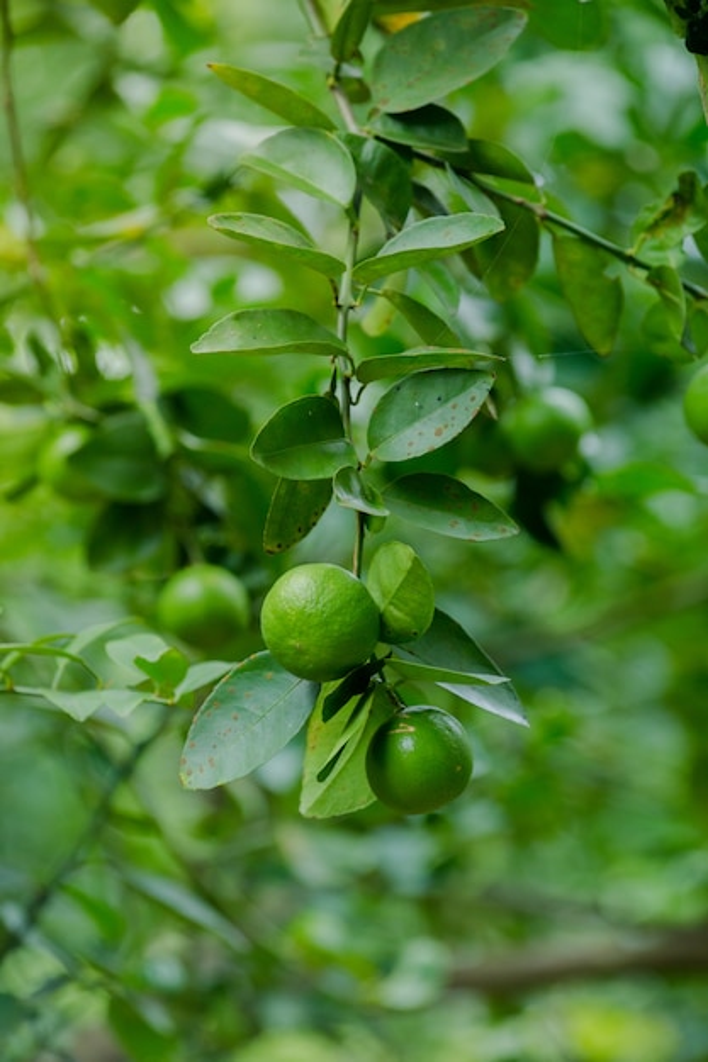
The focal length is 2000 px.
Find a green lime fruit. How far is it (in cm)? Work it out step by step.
Location: (320, 621)
Endpoints: (277, 581), (362, 662)
Apparent size = √((362 - 277)² + (662 - 581)²) = 117 px
Real size ≈ 4.3 cm
Depth = focal length × real size / apparent size = 2000 × 4.3 / 117 = 73.5 cm
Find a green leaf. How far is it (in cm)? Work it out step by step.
Location: (269, 335)
Endpoints: (201, 336), (340, 340)
Apparent size = √((340 - 201)² + (340 - 336)²) = 139 px
Real size ≈ 5.3 cm
Depth = focal length × real size / apparent size = 2000 × 5.3 / 139 = 76.3 cm
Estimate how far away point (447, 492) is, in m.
0.795
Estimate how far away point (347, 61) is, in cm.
93.6
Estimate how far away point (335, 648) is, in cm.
73.5
